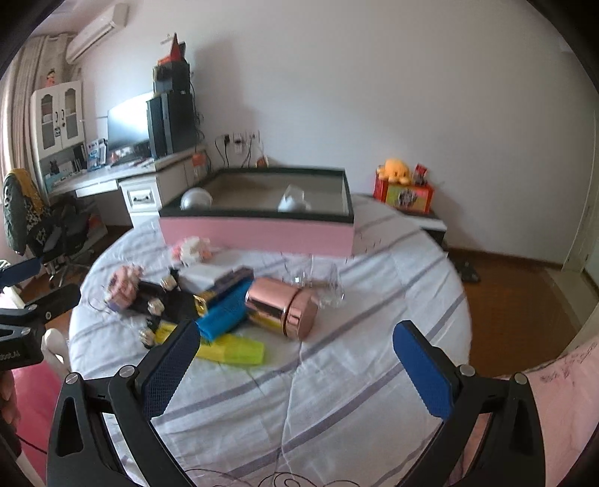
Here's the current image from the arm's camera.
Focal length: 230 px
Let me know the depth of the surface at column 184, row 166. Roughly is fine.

1118 mm

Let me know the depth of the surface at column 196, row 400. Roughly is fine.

136 mm

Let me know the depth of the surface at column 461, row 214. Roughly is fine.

1322 mm

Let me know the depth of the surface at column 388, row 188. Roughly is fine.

1134 mm

